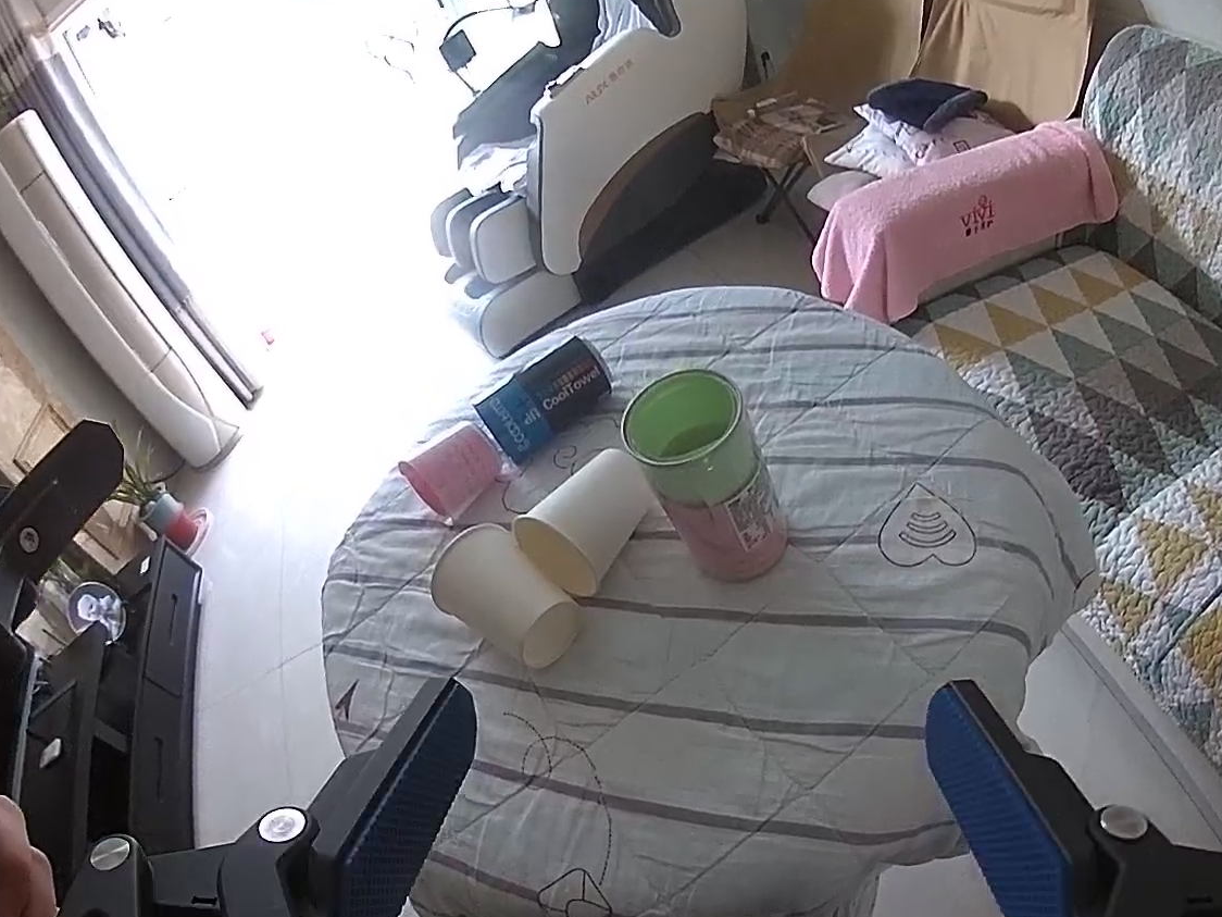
<question>If you faced the camera, which of your ears, right or left, would be farther from the pink towel at (899, 236)?
A: right
B: left</question>
<answer>A</answer>
<question>Is it a mistake to think the pink towel at (899, 236) is larger in real life than the white paper cup at (482, 580)?
A: no
B: yes</question>
<answer>A</answer>
